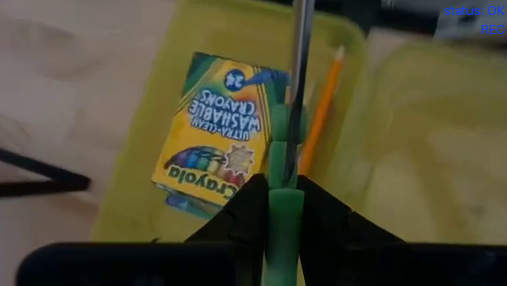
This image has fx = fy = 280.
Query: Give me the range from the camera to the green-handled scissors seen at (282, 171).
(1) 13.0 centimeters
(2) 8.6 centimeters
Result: 2
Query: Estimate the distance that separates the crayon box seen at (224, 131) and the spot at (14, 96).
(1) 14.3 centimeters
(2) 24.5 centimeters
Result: 2
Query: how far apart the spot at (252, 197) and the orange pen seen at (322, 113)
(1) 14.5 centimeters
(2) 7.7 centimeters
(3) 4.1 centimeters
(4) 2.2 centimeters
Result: 1
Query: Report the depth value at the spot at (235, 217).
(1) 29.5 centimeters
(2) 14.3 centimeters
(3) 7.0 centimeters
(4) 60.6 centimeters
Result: 3
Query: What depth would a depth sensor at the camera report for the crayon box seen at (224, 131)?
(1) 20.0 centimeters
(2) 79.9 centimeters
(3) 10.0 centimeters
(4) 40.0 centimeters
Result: 1
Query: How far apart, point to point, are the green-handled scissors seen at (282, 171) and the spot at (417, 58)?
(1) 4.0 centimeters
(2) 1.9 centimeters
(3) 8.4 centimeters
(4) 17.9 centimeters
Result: 4
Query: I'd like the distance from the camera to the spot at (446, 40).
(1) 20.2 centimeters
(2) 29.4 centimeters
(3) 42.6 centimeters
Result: 1
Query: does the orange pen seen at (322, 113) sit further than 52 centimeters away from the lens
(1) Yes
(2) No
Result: 2
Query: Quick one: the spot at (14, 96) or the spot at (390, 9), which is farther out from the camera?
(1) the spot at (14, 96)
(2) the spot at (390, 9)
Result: 1
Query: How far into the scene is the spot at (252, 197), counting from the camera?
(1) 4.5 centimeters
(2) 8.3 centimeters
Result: 2
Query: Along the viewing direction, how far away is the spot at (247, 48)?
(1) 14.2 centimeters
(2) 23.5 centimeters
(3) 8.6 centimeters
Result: 2
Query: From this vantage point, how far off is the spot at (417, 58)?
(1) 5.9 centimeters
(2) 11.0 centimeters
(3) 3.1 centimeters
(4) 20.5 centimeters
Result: 4
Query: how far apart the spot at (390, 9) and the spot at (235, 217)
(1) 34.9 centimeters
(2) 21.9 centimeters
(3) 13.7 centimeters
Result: 2
